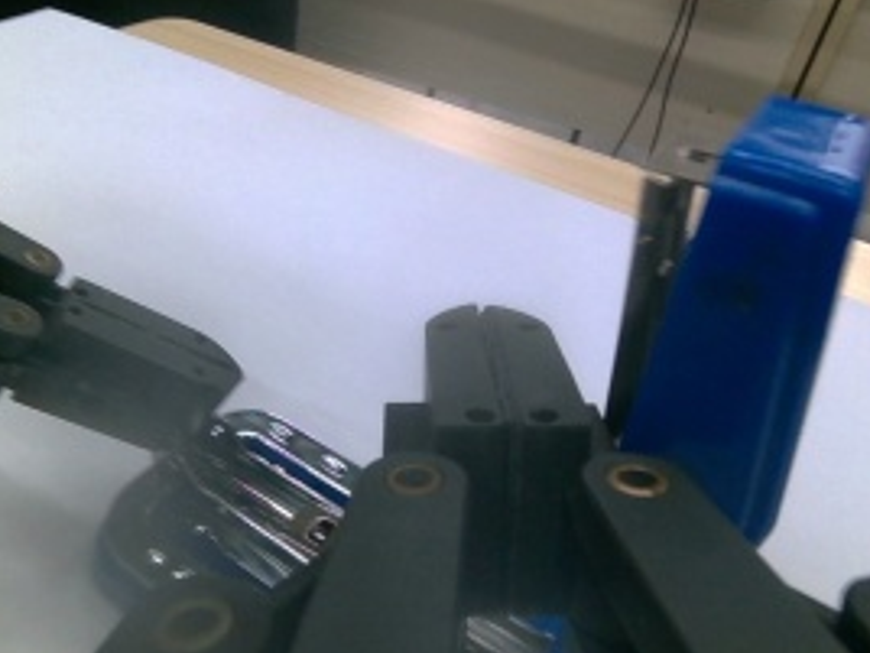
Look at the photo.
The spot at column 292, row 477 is 0.018 metres above the work surface.
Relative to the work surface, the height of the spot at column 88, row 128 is 0.000 metres.
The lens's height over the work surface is 0.157 metres.
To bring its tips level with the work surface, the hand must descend 0.082 metres.
